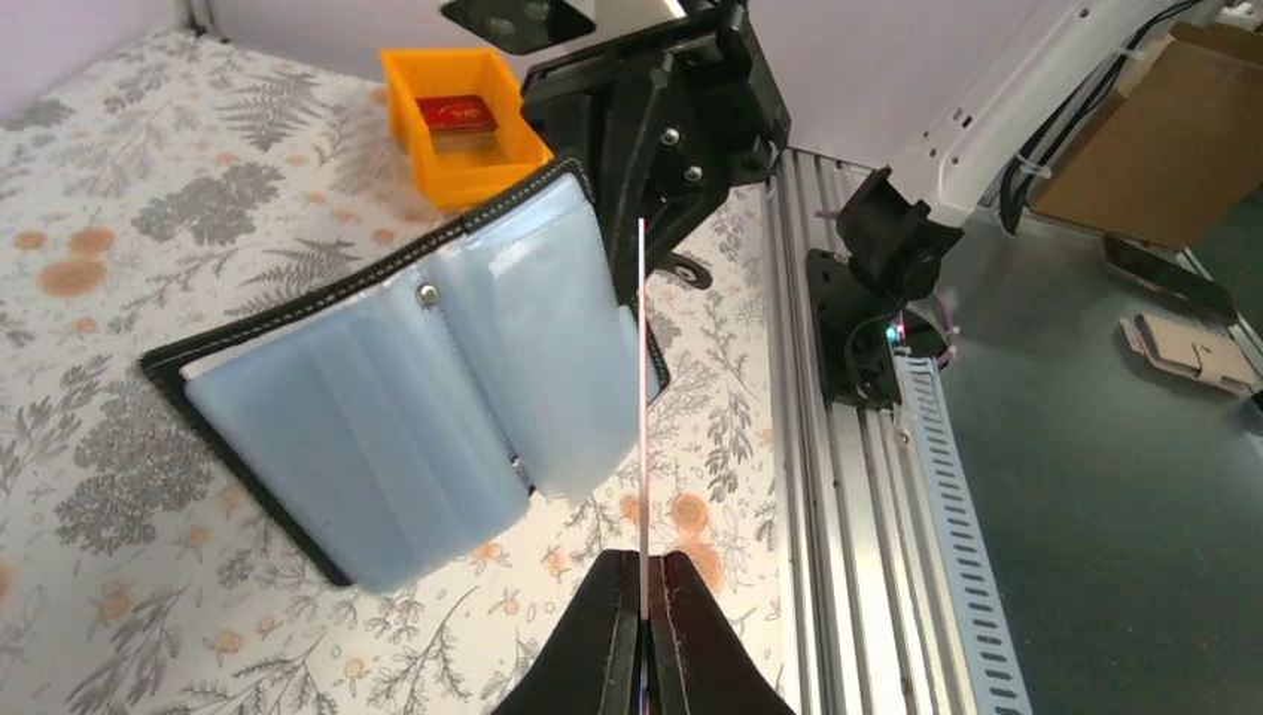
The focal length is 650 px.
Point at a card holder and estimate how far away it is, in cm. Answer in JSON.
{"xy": [423, 393], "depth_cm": 18.0}
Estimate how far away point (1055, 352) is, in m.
0.662
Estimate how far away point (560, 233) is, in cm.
20.8
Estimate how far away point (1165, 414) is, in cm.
63.2
